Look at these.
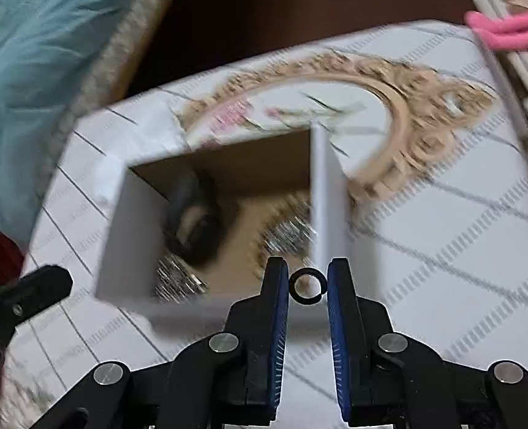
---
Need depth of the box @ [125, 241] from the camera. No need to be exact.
roughly 30 centimetres
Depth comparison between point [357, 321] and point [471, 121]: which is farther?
point [471, 121]
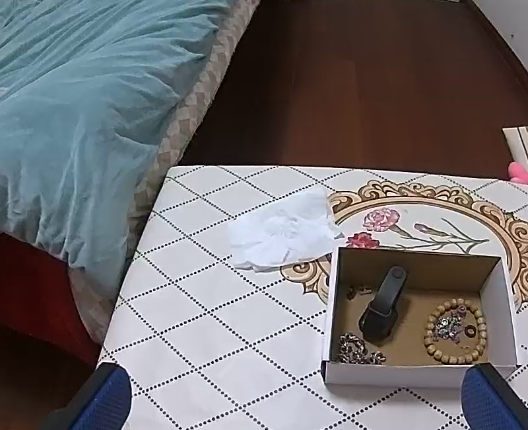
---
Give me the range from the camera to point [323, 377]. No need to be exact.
roughly 35 centimetres
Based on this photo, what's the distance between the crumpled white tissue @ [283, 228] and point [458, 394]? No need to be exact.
roughly 28 centimetres
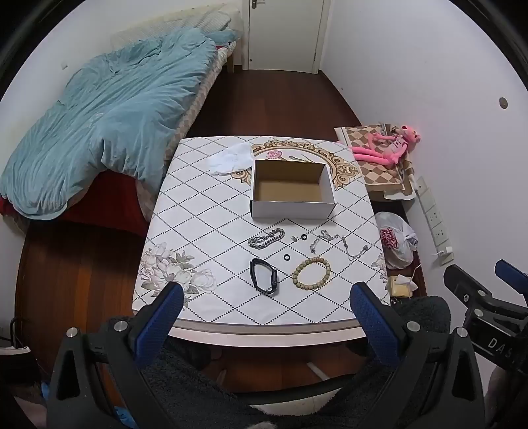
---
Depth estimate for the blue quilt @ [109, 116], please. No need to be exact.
roughly 39 centimetres
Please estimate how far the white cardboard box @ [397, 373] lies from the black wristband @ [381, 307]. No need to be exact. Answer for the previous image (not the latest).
roughly 7 centimetres
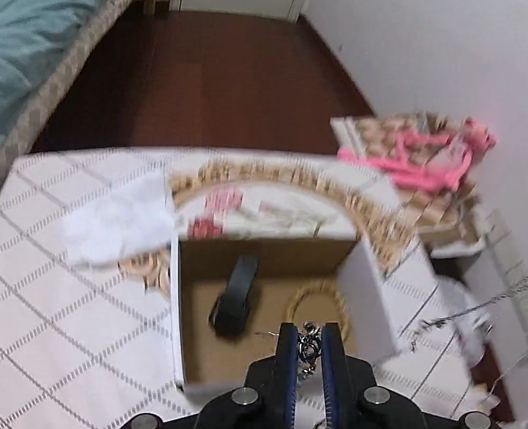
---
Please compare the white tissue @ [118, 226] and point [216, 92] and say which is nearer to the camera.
the white tissue @ [118, 226]
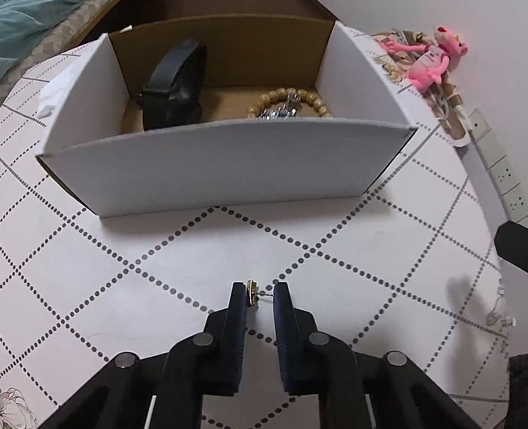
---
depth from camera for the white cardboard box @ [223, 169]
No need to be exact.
roughly 12 centimetres
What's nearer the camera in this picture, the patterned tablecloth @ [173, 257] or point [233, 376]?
point [233, 376]
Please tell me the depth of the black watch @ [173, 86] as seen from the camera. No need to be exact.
roughly 13 centimetres
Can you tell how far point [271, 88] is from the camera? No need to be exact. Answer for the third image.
roughly 164 centimetres
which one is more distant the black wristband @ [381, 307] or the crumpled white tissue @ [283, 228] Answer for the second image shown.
the crumpled white tissue
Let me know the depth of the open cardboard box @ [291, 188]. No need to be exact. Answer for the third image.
roughly 50 centimetres
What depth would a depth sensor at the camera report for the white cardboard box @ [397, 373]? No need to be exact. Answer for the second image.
roughly 32 centimetres
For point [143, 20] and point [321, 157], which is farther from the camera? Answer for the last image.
point [143, 20]
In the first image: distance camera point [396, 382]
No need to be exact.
roughly 7 centimetres
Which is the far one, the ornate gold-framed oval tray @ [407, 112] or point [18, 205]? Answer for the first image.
point [18, 205]
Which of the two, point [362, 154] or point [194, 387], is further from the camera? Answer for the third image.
point [362, 154]
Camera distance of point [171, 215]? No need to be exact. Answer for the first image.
roughly 29 centimetres
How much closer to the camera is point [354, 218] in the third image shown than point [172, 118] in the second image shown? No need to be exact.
20 centimetres
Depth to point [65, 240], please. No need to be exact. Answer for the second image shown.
roughly 44 centimetres
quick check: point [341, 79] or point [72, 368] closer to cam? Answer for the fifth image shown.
point [72, 368]
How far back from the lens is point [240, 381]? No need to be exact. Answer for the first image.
roughly 7 centimetres
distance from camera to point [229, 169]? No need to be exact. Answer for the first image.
roughly 30 centimetres
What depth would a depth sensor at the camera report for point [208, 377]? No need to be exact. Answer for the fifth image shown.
roughly 6 centimetres
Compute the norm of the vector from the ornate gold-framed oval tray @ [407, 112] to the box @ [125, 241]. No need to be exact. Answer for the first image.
roughly 26 centimetres
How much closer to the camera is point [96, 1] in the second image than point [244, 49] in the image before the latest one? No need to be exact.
69 centimetres
